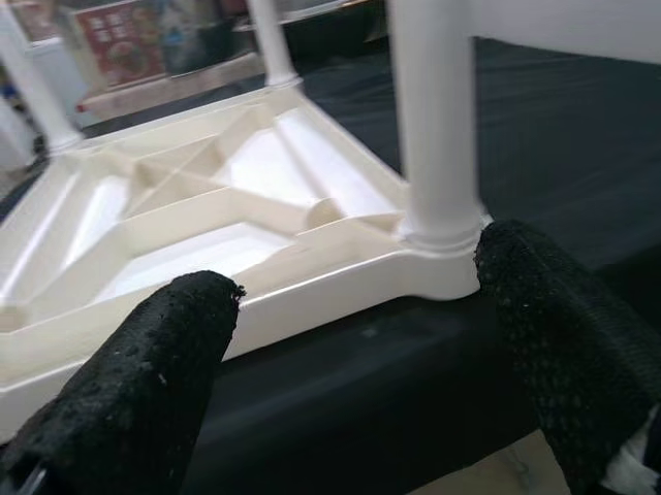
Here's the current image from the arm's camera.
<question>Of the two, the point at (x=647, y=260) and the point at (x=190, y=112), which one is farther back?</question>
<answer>the point at (x=190, y=112)</answer>
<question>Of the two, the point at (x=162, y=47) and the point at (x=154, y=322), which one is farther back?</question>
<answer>the point at (x=162, y=47)</answer>
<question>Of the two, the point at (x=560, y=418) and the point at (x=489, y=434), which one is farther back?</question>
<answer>the point at (x=489, y=434)</answer>
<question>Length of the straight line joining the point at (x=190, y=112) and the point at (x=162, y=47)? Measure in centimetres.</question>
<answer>65.4 centimeters</answer>
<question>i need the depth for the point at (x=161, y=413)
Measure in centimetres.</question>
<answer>6.5 centimeters</answer>
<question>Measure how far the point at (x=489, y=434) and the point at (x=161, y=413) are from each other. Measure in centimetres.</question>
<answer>24.1 centimeters</answer>
